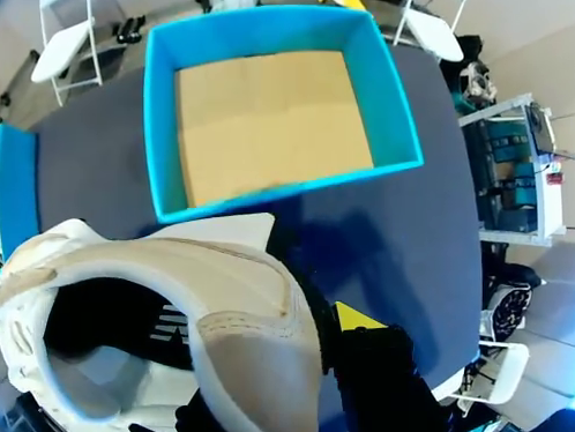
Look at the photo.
Prompt: What is the Euclidean distance between point (497, 231) and the empty box at pixel (275, 103), in metres? Tell me briefly.
Response: Estimated: 1.44 m.

Prompt: What is the Euclidean distance between point (357, 274) and point (343, 114), in metres? Tell me briefly.
Response: Estimated: 0.31 m.

Prompt: What is the Euclidean distance between point (380, 138) and point (240, 144), in metres? Tell me briefly.
Response: Estimated: 0.25 m.

Prompt: What is the Euclidean distance between point (305, 207) and point (336, 257), in metres? Tell me briefly.
Response: Estimated: 0.11 m.

